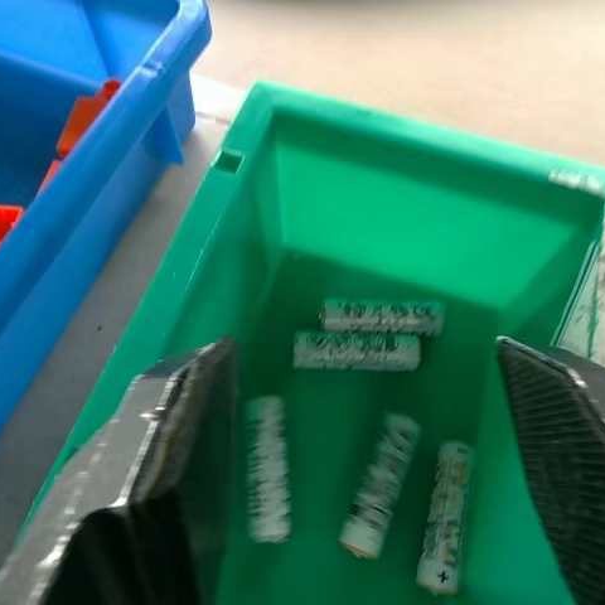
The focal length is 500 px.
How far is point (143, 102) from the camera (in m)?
0.175
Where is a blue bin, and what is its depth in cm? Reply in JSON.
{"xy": [4, 68], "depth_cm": 24.2}
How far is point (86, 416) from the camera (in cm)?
11.2
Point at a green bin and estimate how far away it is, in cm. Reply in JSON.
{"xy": [323, 167], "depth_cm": 16.7}
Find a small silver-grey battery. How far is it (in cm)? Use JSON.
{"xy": [343, 314], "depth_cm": 19.4}
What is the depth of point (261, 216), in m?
0.175
